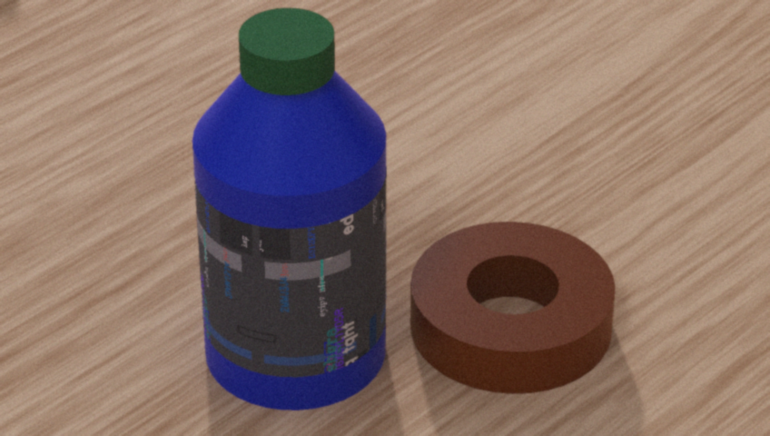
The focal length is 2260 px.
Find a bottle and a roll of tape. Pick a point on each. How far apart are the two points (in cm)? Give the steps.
Bottle: pixel (291, 222), depth ~ 70.8 cm
Roll of tape: pixel (508, 339), depth ~ 75.7 cm
Offset in the image plane ~ 8.1 cm
Depth offset = 75.7 - 70.8 = 4.9 cm
Total distance = sqrt(offset in the image plane**2 + depth offset**2) = sqrt(8.1**2 + 4.9**2) = 9.5 cm
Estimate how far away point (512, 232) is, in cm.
80.4
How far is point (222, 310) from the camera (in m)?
0.743
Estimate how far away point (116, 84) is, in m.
0.910
